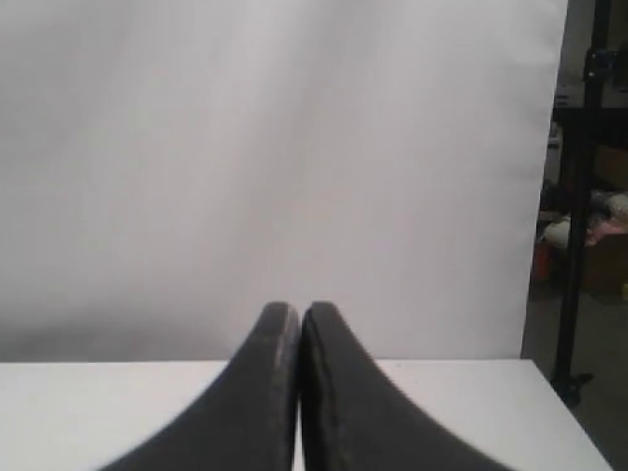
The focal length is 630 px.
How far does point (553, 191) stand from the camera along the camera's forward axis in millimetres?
3876

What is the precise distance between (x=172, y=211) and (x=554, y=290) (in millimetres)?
2899

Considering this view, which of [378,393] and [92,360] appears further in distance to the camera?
[92,360]

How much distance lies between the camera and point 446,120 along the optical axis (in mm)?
724

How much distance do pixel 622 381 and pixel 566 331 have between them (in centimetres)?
195.6

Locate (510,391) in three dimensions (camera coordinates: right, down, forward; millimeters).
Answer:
(222, 176, 735)

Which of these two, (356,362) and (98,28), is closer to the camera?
(356,362)

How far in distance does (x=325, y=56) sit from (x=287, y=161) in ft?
0.42

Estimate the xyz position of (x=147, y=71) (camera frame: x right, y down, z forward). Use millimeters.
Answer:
(-192, -188, 710)

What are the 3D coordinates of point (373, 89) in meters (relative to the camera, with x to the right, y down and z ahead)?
(0.068, -0.167, 0.715)

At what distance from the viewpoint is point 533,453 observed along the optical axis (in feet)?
2.04

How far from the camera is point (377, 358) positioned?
811 millimetres

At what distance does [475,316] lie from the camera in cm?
79.3

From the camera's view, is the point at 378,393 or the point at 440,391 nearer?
the point at 378,393

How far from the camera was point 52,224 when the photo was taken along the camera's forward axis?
0.77m

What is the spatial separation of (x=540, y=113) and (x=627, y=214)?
128.71 inches

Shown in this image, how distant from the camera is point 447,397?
71.8 centimetres

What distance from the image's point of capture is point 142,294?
798mm

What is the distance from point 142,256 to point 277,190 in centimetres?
19.1

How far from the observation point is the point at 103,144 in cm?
73.6

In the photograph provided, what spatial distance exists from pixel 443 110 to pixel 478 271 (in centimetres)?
20.2
